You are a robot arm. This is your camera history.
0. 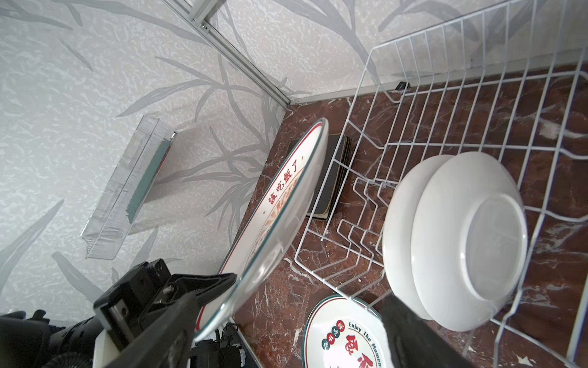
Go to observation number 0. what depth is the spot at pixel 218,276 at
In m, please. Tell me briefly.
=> 0.224 meters, roughly.
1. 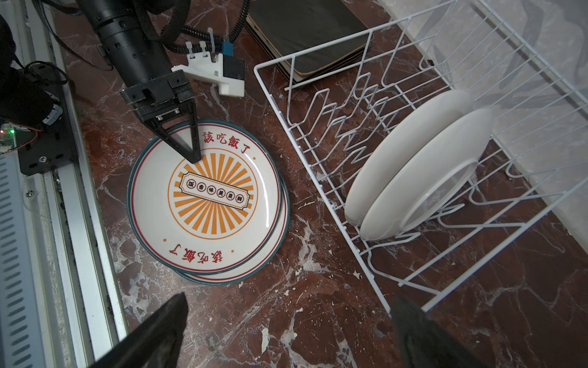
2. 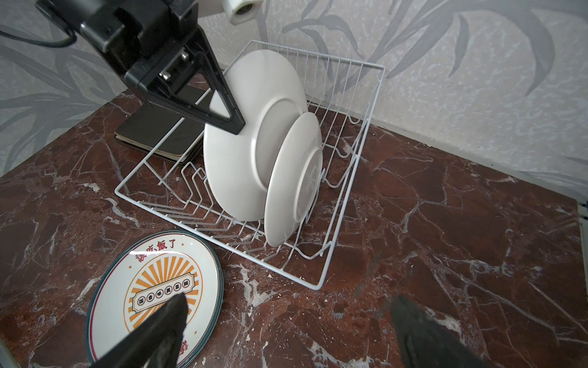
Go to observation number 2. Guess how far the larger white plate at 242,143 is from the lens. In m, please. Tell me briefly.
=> Close to 0.215 meters.
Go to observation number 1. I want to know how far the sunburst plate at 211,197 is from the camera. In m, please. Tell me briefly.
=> It's 0.314 meters away.
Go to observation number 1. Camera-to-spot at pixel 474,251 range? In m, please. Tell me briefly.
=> Approximately 0.349 meters.
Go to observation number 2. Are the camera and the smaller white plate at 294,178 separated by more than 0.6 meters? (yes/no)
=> No
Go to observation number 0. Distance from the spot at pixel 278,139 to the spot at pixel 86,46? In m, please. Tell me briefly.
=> I get 0.562 meters.
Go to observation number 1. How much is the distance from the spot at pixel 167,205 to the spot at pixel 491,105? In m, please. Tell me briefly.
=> They're about 0.645 meters apart.
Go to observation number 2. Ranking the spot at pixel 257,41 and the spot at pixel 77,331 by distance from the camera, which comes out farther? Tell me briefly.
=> Looks like the spot at pixel 257,41.
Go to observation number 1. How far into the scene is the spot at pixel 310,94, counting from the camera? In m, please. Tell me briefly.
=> It's roughly 0.418 meters from the lens.
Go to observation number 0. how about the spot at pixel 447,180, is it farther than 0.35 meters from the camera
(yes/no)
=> No
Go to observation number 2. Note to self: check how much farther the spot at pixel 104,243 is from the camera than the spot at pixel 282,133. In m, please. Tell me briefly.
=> Close to 0.140 meters.
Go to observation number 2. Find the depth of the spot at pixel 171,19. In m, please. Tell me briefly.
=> The depth is 0.141 meters.
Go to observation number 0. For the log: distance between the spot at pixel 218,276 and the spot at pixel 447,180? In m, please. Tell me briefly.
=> Looks like 0.264 meters.
